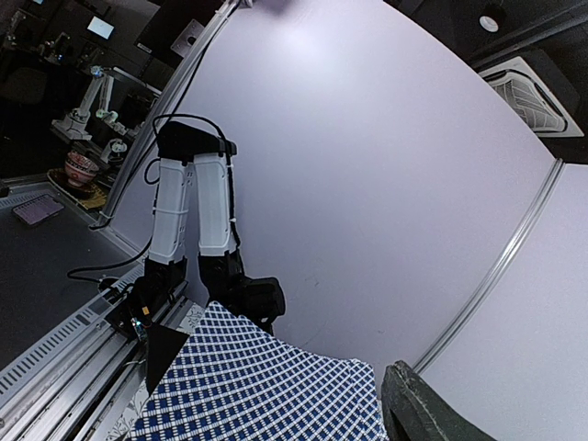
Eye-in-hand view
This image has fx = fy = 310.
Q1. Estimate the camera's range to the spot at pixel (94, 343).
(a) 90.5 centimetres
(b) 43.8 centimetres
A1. (b) 43.8 centimetres

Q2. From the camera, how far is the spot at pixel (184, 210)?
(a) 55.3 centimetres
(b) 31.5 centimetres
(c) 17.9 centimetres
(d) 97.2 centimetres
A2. (a) 55.3 centimetres

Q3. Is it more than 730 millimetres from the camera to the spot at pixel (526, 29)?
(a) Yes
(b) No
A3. (a) Yes

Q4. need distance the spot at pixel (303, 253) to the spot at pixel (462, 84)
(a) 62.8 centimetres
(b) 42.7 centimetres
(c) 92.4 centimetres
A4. (a) 62.8 centimetres

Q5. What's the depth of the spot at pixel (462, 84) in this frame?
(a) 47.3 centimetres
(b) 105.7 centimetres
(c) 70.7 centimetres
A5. (c) 70.7 centimetres

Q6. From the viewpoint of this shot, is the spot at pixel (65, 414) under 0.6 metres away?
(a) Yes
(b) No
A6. (a) Yes

